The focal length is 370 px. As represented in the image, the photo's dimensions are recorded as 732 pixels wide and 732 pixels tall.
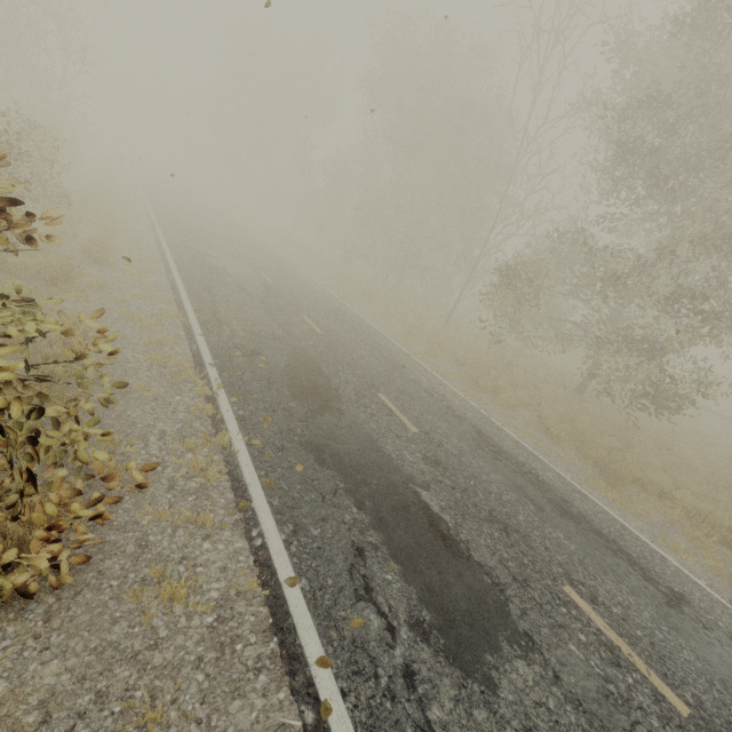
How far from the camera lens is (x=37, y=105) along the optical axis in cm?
2159

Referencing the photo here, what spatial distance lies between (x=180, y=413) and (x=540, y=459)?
8013 mm

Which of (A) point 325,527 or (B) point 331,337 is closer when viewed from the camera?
(A) point 325,527

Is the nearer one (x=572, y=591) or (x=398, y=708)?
(x=398, y=708)

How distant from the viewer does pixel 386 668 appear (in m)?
3.34

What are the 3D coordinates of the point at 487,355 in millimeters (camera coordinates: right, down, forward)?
(5741, -512, 17250)

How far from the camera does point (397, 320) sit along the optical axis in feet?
61.1

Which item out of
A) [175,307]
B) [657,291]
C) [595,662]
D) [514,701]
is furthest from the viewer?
[657,291]

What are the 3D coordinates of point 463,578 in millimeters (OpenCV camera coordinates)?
(1214, 2634, 4543)

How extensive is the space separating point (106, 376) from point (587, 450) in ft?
38.5

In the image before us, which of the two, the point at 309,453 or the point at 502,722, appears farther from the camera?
the point at 309,453

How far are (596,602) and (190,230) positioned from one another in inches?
838

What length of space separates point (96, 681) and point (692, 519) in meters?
12.0

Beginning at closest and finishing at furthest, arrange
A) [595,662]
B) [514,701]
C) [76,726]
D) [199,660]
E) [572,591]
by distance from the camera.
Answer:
[76,726]
[199,660]
[514,701]
[595,662]
[572,591]

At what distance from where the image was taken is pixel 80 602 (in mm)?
3133

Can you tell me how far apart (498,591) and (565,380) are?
17.0m

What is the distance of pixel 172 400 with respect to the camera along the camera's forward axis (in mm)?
6062

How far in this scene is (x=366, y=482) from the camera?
18.3 feet

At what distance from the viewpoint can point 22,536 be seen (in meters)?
3.16

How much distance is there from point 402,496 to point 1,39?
103 feet
